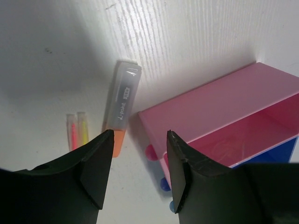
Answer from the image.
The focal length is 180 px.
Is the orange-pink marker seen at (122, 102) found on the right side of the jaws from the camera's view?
No
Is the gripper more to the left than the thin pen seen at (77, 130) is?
No
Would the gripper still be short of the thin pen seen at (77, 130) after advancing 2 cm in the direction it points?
Yes
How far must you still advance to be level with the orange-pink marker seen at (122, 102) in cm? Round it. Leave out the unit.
6
